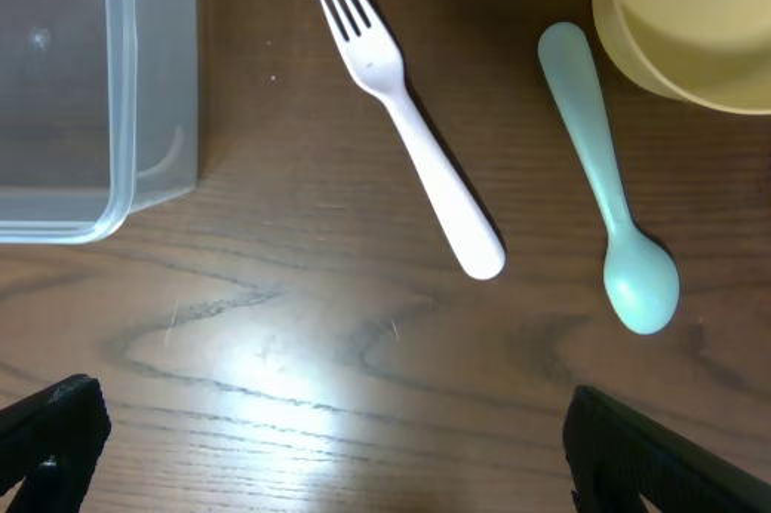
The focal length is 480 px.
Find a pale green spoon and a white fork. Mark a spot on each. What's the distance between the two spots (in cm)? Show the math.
Pale green spoon: at (607, 172), depth ≈ 23.3 cm
White fork: at (414, 128), depth ≈ 23.7 cm
Offset in the image plane ≈ 9.6 cm
Depth offset = 23.7 - 23.3 = 0.4 cm
Total distance = sqrt(offset in the image plane^2 + depth offset^2) = sqrt(9.6^2 + 0.4^2) = 9.6 cm
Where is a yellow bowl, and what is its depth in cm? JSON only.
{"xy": [703, 39], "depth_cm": 22.0}
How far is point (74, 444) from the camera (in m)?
0.086
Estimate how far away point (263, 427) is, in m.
0.278
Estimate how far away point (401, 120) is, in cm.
23.8
